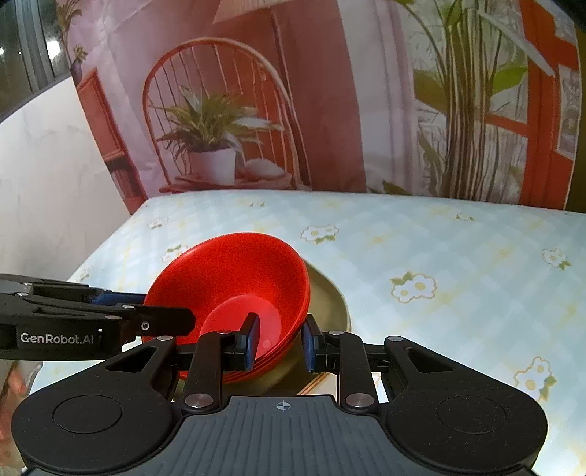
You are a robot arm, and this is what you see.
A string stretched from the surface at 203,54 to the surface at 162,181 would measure 16 inches.
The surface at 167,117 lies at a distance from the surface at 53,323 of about 24 inches.
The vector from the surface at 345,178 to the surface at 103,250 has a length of 19 inches.
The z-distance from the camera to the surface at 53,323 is 3 inches.
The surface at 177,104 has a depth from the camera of 20 inches.
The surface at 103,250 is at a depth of 18 inches.
